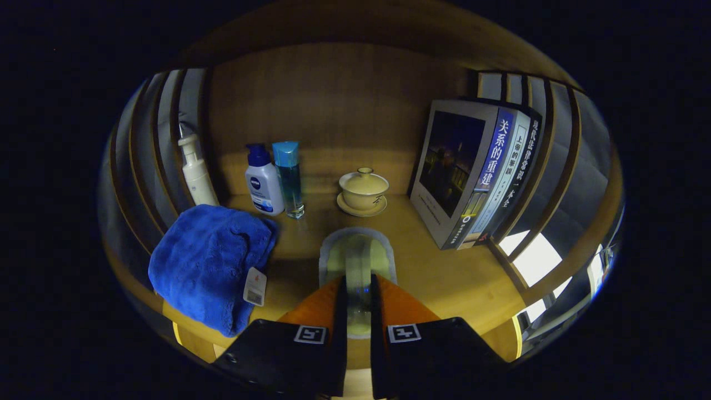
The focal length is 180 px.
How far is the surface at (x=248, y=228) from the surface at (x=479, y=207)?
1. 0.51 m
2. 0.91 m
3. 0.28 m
3.
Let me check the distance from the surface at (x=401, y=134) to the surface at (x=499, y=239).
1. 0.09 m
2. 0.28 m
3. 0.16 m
2.
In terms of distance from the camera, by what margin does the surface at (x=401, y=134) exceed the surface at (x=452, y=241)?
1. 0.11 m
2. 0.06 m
2.
